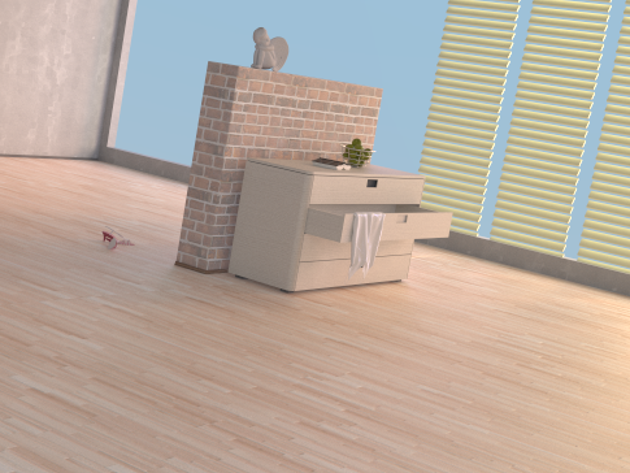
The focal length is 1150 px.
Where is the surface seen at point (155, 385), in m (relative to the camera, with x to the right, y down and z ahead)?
(-0.52, 0.48, 3.78)

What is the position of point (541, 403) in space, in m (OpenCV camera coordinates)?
(0.85, 0.62, 4.44)

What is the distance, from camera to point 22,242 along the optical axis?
19.0 ft

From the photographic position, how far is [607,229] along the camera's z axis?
7662mm

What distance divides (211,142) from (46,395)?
2.50 meters

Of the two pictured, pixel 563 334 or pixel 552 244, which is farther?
pixel 552 244

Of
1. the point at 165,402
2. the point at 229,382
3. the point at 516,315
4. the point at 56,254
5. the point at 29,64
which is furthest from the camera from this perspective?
the point at 29,64

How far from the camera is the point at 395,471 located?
3.38 meters

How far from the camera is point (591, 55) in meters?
7.69

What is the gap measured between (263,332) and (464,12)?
4.13 meters

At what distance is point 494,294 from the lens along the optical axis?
22.1ft

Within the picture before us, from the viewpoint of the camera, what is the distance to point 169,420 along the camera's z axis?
3451mm

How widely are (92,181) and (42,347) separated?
15.8ft

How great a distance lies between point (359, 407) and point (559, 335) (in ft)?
7.08

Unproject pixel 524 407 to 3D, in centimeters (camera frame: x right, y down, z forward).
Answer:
(77, 62, 434)

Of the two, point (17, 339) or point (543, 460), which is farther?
point (17, 339)

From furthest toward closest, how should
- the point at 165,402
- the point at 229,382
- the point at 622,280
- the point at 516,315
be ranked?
the point at 622,280 > the point at 516,315 > the point at 229,382 > the point at 165,402

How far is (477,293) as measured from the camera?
21.9 ft

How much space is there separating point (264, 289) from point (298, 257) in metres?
0.23

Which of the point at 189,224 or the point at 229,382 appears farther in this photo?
the point at 189,224

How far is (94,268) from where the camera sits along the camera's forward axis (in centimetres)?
546

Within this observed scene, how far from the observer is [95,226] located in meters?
6.64

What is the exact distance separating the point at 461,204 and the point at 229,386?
4588mm
